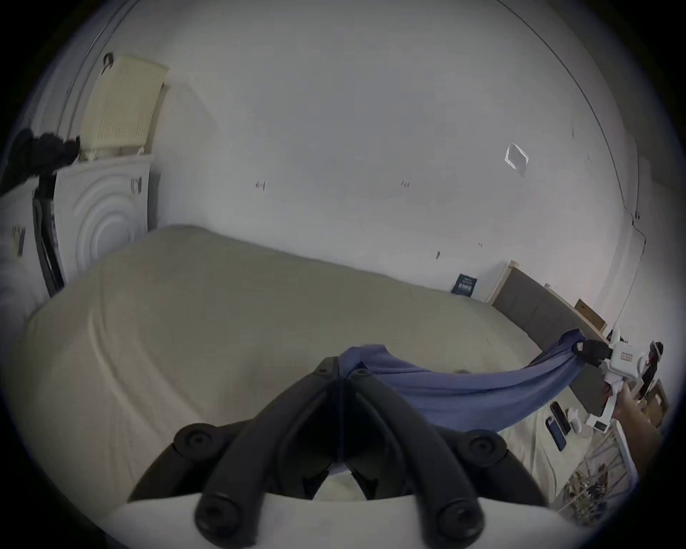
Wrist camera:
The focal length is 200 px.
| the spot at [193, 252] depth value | 0.609 meters |
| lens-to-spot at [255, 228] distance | 0.900 meters |
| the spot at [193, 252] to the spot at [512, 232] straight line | 1.744 meters |
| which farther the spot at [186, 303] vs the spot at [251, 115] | the spot at [251, 115] |
